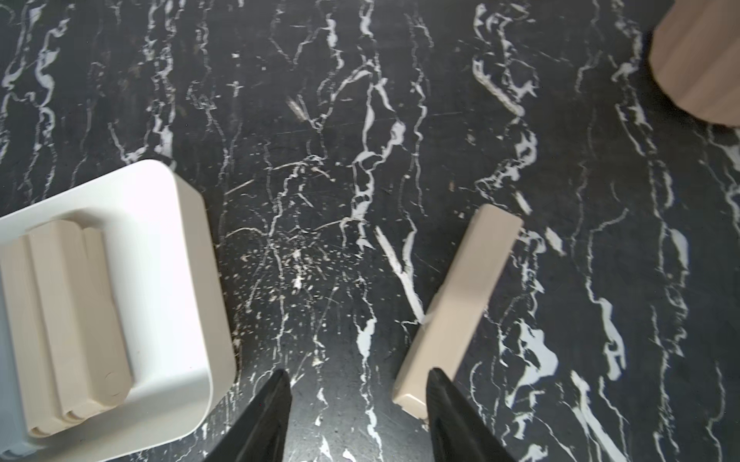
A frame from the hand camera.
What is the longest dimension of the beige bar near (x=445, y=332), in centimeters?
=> 13.8 centimeters
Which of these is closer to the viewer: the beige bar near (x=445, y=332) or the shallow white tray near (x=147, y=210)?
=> the beige bar
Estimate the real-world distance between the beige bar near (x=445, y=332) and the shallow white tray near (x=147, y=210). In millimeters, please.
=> 272 millimeters
